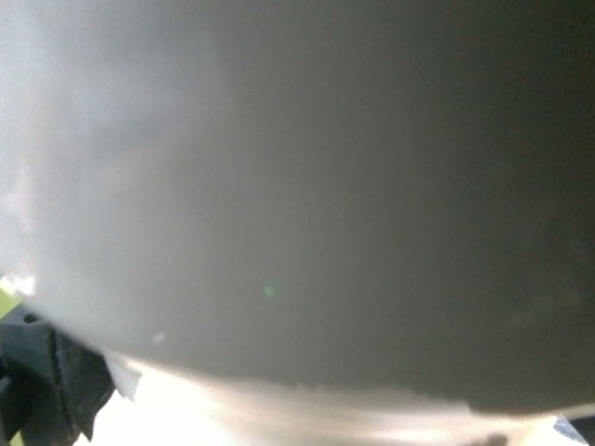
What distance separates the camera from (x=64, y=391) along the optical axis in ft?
0.25

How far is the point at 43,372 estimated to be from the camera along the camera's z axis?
0.07 m

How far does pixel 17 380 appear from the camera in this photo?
75 millimetres

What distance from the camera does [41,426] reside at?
7.7cm
